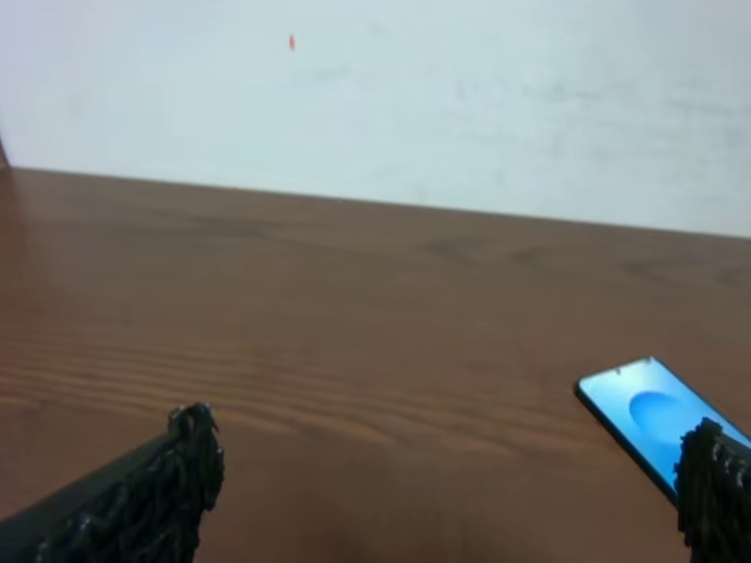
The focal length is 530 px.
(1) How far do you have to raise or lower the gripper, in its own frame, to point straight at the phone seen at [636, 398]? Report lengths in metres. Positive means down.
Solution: 0.16
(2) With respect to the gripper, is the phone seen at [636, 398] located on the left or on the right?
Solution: right
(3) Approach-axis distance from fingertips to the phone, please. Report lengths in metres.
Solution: 0.20
